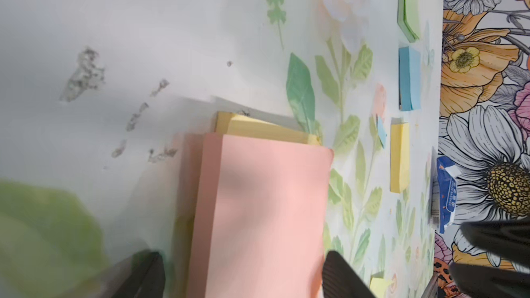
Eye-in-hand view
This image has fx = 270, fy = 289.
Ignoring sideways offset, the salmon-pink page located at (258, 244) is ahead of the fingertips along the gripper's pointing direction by 0.01 meters.
